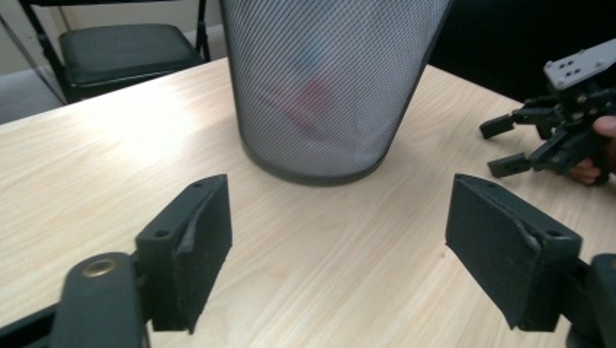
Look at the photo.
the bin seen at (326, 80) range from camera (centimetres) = 25.3
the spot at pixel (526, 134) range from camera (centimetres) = 46.3
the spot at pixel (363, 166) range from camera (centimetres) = 34.1
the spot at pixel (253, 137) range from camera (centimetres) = 32.7
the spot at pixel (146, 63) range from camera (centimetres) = 96.0
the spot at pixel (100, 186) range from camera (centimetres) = 31.0
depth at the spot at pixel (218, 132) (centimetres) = 38.9
